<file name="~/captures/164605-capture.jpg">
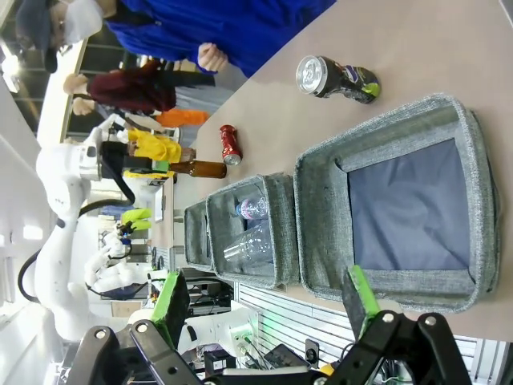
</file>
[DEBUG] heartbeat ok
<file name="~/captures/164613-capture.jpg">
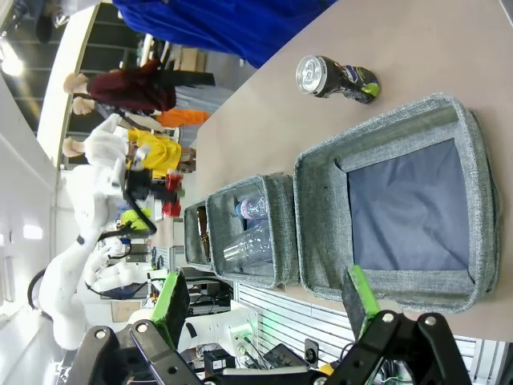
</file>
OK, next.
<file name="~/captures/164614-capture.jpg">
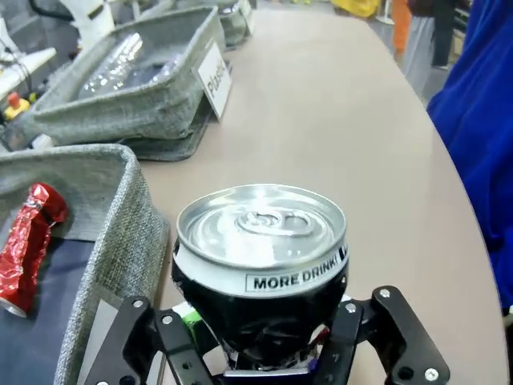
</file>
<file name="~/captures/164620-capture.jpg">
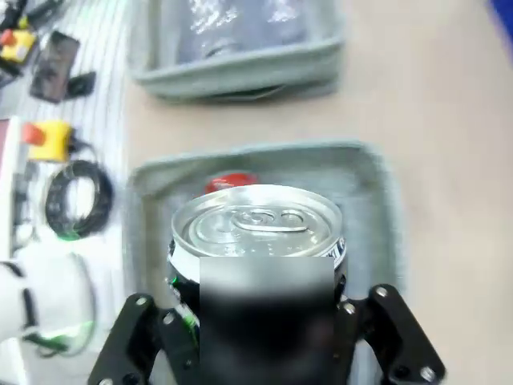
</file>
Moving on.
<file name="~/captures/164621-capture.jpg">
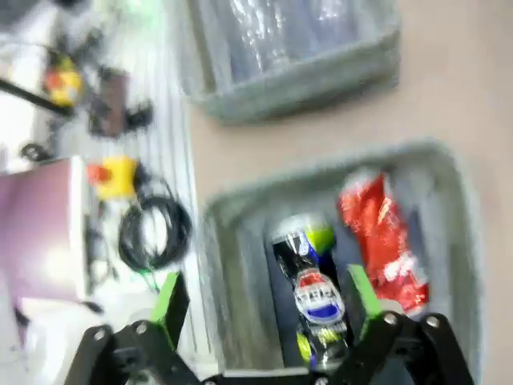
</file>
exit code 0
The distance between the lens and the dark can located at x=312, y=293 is 22.8 cm.
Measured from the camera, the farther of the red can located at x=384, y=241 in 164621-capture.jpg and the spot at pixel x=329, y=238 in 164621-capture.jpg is the spot at pixel x=329, y=238 in 164621-capture.jpg.
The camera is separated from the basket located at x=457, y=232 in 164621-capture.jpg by 20.2 cm.
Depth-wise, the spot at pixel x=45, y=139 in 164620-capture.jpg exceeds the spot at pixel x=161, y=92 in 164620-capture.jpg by 15.7 cm.
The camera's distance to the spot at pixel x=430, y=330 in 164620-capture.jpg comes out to 26.7 cm.
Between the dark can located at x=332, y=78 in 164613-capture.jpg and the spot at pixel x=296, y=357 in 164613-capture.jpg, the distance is 66.5 cm.
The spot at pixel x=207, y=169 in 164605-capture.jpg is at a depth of 92.3 cm.
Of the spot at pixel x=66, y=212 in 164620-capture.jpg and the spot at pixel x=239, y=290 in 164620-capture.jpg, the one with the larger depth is the spot at pixel x=66, y=212 in 164620-capture.jpg.
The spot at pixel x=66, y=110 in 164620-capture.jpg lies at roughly 49.5 cm from the camera.
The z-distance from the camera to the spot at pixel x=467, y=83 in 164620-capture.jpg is 30.3 cm.
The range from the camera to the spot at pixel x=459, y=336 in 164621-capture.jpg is 20.5 cm.
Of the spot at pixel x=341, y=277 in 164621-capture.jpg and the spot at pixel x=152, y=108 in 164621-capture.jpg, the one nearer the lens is the spot at pixel x=341, y=277 in 164621-capture.jpg.
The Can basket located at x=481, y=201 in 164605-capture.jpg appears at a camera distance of 21.3 cm.
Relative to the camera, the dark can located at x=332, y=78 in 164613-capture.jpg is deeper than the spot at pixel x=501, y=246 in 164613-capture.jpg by 11.5 cm.
